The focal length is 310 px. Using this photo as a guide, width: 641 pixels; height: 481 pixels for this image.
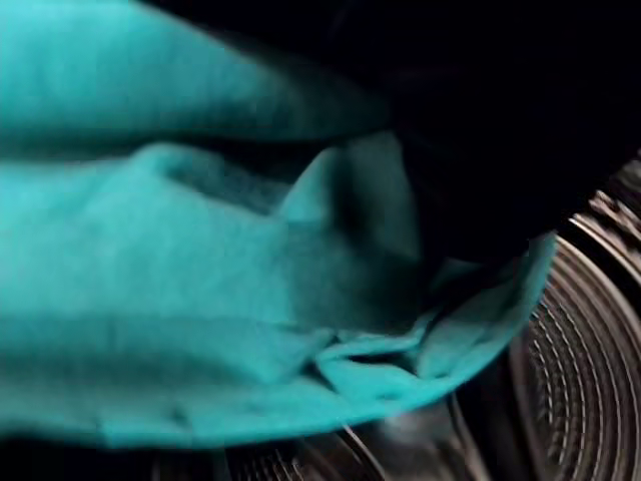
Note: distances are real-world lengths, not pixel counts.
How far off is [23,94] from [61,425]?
0.234 feet

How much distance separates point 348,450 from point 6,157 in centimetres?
18.1

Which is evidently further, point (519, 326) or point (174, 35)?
point (519, 326)

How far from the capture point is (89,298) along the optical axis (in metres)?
0.066

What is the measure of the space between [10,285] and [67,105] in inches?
1.51

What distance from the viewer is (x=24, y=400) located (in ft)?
0.226

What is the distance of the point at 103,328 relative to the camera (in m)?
0.068

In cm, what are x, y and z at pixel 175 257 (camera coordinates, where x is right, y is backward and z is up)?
(-3.2, -6.7, 0.0)

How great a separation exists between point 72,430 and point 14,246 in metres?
0.044

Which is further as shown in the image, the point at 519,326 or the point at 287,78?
the point at 519,326

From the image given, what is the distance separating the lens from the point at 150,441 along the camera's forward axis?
7.7 centimetres

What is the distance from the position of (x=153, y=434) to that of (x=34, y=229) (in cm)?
5.3

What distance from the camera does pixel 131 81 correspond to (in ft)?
0.204

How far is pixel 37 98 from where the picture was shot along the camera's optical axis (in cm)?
6.1

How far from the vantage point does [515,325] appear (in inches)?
3.40

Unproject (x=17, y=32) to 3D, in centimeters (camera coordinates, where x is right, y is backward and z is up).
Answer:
(-5.3, -5.2, 3.9)

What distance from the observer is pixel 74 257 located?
0.065m

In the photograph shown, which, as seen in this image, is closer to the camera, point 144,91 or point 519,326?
point 144,91

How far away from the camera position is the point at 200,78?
6.0 cm

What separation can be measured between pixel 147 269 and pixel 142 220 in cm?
1.0

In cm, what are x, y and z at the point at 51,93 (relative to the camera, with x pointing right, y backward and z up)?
(-5.4, -6.2, 3.3)
